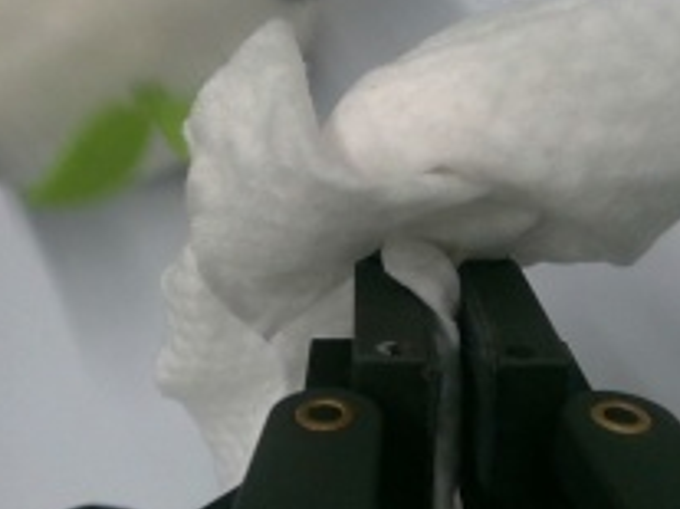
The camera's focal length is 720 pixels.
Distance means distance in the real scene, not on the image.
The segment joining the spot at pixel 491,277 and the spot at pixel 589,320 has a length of 7.8 cm.
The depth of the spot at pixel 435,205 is 8.5 cm.
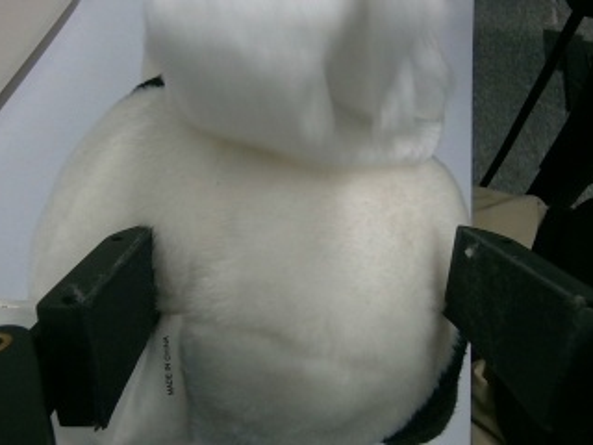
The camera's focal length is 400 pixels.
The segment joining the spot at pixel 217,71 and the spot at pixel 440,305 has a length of 7.3 cm.
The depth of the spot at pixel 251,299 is 8.6 cm.
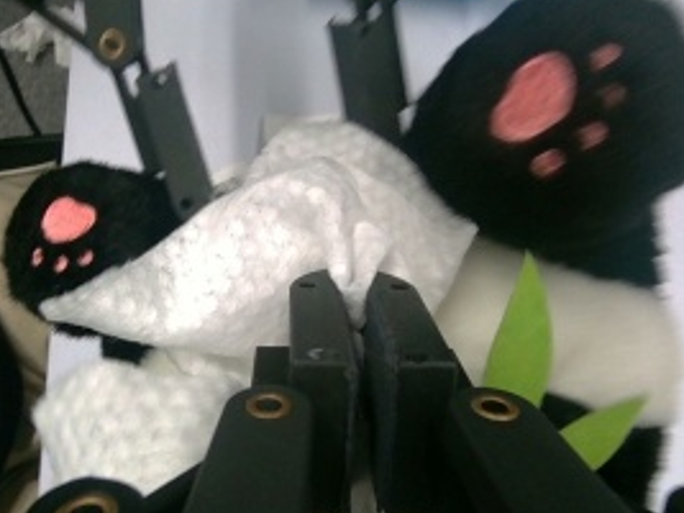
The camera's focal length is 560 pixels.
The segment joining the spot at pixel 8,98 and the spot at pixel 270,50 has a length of 97.6 cm.
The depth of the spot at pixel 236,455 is 5.9 cm.
